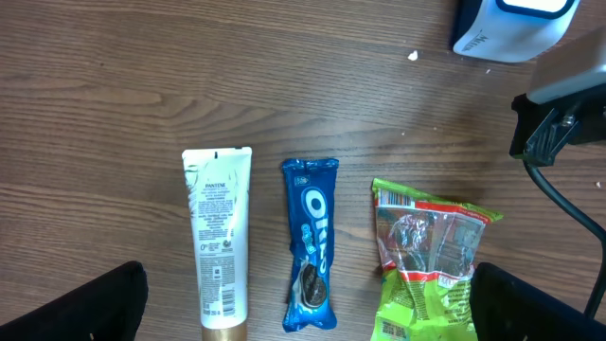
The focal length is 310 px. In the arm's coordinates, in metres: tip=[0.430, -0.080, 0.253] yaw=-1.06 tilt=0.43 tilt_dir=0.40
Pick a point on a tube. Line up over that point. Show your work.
Tube: pixel (218, 167)
Spot straight below the gripper: (292, 196)
Error right in the image ≈ -0.081 m
Error up in the image ≈ 0.031 m
Image right, in the arm's axes = (cos(yaw), sin(yaw)) = (cos(-1.06), sin(-1.06)) = (0.489, -0.872)
Image up, in the arm's axes = (-sin(yaw), cos(yaw)) = (0.872, 0.489)
Move = error right * image right + error up * image up = -0.081 * (0.489, -0.872) + 0.031 * (0.872, 0.489) = (-0.013, 0.086) m
Target = tip + move = (0.430, -0.080) + (-0.013, 0.086) = (0.417, 0.006) m
Distance to move = sqrt((-0.013)^2 + 0.086^2) = 0.087 m
Lined up before moving (within 0.02 m)? 0.087 >= 0.02, so no
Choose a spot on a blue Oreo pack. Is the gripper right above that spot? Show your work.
Blue Oreo pack: pixel (310, 175)
Spot straight below the gripper: (292, 196)
Error right in the image ≈ 0.018 m
Error up in the image ≈ 0.022 m
Image right, in the arm's axes = (cos(yaw), sin(yaw)) = (cos(-1.06), sin(-1.06)) = (0.489, -0.872)
Image up, in the arm's axes = (-sin(yaw), cos(yaw)) = (0.872, 0.489)
Move = error right * image right + error up * image up = 0.018 * (0.489, -0.872) + 0.022 * (0.872, 0.489) = (0.028, -0.005) m
Target = tip + move = (0.430, -0.080) + (0.028, -0.005) = (0.458, -0.085) m
Distance to move = sqrt(0.028^2 + (-0.005)^2) = 0.028 m
Lined up (within 0.02 m)? 0.028 >= 0.02, so no
